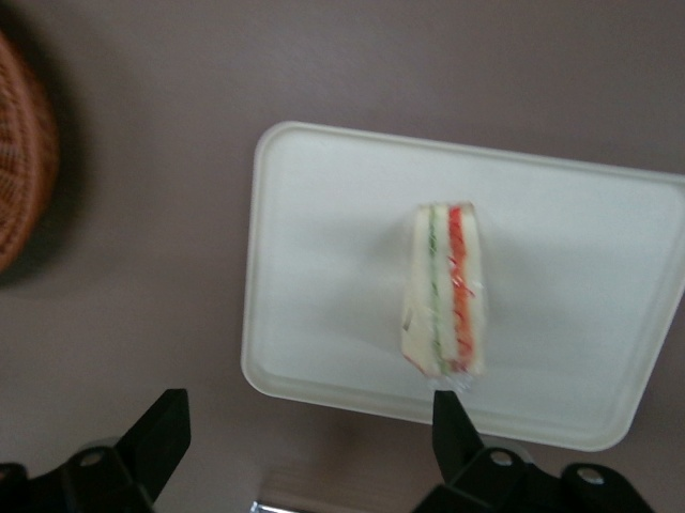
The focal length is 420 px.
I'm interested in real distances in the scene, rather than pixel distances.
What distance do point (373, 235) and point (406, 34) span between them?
16.6cm

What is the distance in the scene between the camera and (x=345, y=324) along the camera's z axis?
0.40 m

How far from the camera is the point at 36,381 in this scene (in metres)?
0.46

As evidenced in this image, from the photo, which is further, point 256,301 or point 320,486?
point 320,486

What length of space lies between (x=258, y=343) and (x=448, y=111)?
0.916 ft

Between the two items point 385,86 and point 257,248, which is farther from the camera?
point 257,248

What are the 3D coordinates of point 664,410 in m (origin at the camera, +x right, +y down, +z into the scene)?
(0.302, 0.141, 0.392)

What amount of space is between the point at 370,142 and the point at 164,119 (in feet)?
0.60

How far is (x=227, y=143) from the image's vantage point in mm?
367

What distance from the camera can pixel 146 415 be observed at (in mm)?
126

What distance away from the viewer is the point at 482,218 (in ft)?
1.19

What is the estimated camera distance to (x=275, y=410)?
0.44 m

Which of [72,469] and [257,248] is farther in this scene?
[257,248]

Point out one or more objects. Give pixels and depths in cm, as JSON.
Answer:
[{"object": "sandwich", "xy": [446, 291], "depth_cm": 31.7}]

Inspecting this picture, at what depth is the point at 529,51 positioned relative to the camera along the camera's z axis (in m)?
0.32

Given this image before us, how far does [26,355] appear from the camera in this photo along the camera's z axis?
1.482 feet

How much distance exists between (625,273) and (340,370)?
274 mm

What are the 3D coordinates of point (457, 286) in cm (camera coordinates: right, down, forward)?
(8.5, 1.9, 31.6)
